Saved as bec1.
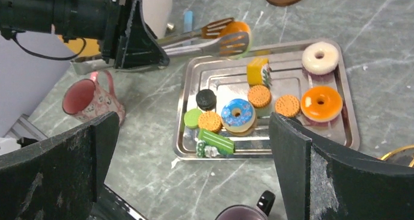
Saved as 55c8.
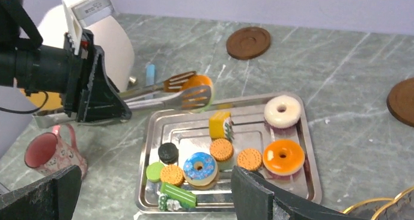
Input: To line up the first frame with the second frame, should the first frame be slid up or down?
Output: down
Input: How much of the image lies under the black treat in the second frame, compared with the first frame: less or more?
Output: less
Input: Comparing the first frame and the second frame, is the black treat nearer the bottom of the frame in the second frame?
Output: yes
